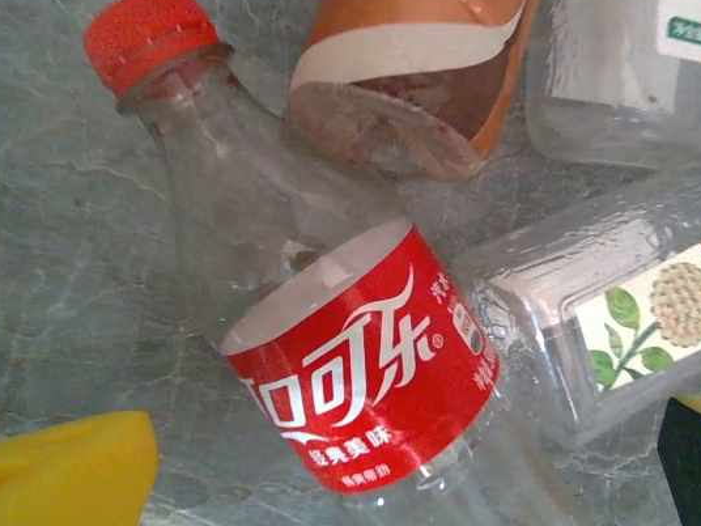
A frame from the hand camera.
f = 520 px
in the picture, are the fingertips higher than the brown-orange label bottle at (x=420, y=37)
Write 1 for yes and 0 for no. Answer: 0
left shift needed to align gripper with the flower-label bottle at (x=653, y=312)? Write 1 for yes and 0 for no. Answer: 0
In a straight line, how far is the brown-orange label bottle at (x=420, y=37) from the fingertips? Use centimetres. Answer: 8.1 cm
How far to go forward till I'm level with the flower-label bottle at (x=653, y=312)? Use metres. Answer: 0.047 m
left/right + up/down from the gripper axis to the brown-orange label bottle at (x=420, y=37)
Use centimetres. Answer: right: 0.3 cm; up: 6.2 cm
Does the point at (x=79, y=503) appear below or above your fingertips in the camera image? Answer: below
